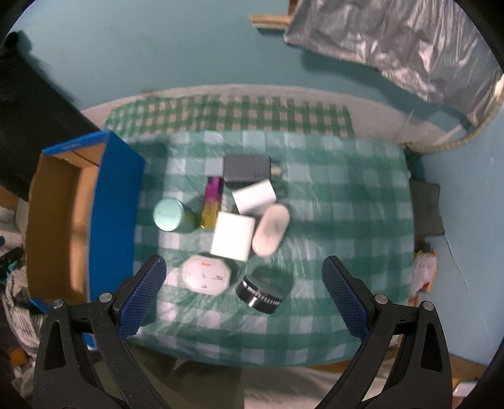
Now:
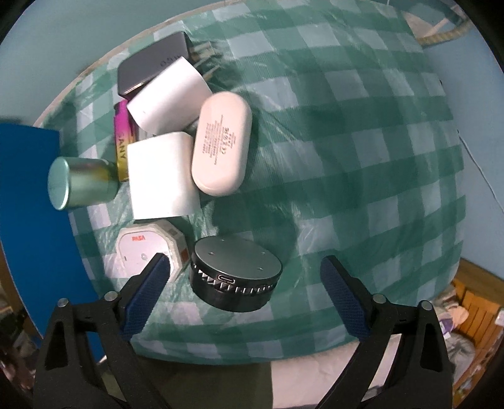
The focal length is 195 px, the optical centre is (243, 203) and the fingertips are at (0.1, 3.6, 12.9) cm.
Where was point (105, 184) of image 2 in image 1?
[188, 223]
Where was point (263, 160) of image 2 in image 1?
[287, 244]
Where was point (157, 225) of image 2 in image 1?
[220, 261]
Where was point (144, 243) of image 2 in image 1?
[208, 268]
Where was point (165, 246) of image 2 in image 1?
[223, 273]
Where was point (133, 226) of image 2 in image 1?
[203, 256]
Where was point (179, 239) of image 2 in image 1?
[230, 272]
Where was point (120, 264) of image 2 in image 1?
[181, 276]
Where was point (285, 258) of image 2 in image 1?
[284, 296]
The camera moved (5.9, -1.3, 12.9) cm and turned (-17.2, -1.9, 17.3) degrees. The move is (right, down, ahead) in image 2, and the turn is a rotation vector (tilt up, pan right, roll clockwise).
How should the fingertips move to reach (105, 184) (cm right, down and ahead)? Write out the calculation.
Same point in image 1: (188, 223)
Lens distortion: too large to triangulate
Estimated depth ≈ 14.5 cm
Right of the camera ≈ -12.7 cm
Down from the camera ≈ -1.8 cm
Offset = (right, down, depth) - fingertips = (-12.7, -1.8, 14.5) - (0.1, 3.6, 12.9) = (-12.8, -5.4, 1.6) cm
Between the fingers? no
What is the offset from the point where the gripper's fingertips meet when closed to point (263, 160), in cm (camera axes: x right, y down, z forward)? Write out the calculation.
Same point in image 1: (287, 244)
Lens distortion: small
Corrected for the turn = (287, 244) rotated by (17.2, 1.9, -17.3) degrees = (295, 170)
Parallax in x = 295 - 263 = 32 px
Pixels from centre = 295 - 243 = 52 px
Depth = (focal length · move right - pixels from centre · move ahead) / parallax = (195 · 5.9 - 52 · 12.9) / 32 = (1150.5 - 670.8) / 32 = 479.7 / 32 = 15.0 cm
Right of the camera = (x - centre x) · depth / focal length = (263 - 243) · 15.0 / 195 = 1.5 cm
Down from the camera = (y - centre y) · depth / focal length = (160 - 203) · 15.0 / 195 = -3.3 cm
Offset = (right, down, depth) - fingertips = (1.5, -3.3, 15.0) - (0.1, 3.6, 12.9) = (1.4, -6.9, 2.1) cm
Between the fingers? no
